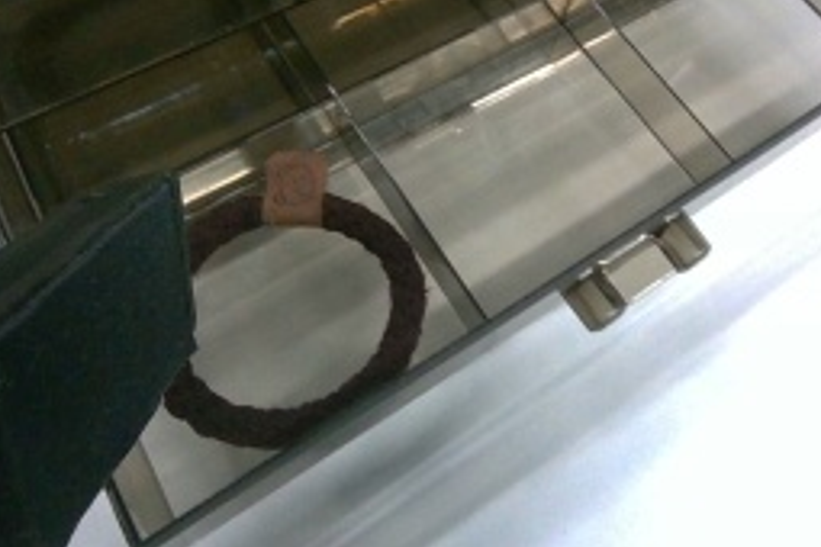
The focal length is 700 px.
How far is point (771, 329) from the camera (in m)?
0.196
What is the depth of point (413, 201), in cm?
21.2
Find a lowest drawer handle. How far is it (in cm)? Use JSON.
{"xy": [668, 249], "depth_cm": 15.6}
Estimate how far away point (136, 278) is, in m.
0.075
